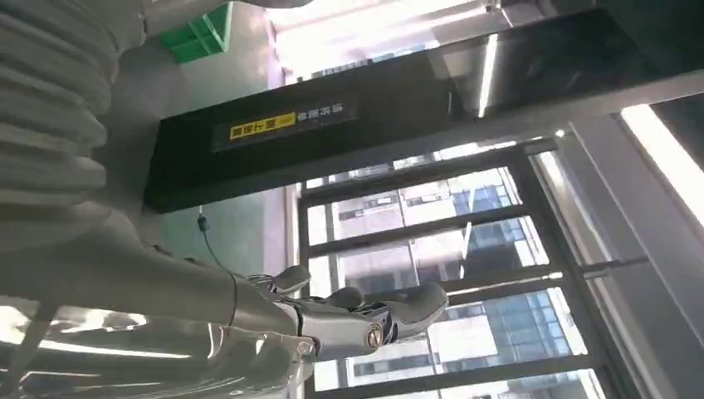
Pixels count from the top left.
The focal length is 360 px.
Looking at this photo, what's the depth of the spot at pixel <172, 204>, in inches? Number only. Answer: 19.0
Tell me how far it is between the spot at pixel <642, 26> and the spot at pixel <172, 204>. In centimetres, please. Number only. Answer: 61.7
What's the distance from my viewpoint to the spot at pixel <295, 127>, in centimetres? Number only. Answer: 46.7
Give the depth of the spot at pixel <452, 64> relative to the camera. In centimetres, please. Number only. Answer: 45.6
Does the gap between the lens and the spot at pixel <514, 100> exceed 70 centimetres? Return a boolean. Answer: false
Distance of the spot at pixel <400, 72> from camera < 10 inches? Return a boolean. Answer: false
